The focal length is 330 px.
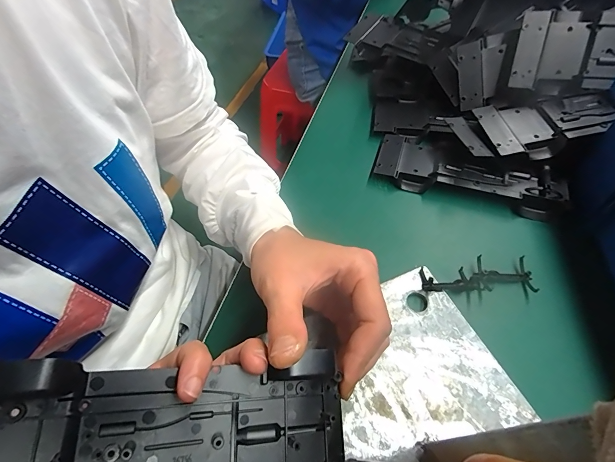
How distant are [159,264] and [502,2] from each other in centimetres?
49.9

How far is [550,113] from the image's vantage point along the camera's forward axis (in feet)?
1.16

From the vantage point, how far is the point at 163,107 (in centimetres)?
30.4

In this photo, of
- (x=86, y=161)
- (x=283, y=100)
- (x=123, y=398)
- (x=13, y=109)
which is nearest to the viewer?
(x=123, y=398)

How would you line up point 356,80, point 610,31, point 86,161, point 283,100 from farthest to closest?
point 283,100, point 356,80, point 610,31, point 86,161

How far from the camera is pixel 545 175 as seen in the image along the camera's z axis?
0.35 m

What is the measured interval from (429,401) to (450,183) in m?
0.22

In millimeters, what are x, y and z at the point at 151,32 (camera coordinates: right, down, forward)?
(-122, -154, 259)

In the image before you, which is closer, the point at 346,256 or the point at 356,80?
the point at 346,256

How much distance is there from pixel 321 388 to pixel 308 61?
0.85 meters

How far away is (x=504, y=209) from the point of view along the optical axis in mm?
355

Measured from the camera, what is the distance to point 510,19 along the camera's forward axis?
1.283 feet

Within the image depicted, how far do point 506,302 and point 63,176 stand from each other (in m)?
0.36

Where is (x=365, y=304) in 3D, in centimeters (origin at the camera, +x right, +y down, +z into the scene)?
(3.6, 4.5, 20.4)

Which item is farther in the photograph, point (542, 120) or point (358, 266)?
point (542, 120)

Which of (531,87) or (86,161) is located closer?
(86,161)

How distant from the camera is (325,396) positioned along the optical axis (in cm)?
18.8

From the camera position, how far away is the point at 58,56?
7.51 inches

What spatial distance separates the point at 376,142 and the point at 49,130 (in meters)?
0.34

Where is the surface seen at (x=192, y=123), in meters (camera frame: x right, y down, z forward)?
(-0.115, -0.107, 0.331)

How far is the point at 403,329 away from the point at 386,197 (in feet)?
0.51

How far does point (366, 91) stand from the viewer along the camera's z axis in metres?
0.49

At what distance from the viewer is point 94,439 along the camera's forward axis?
14.7 centimetres
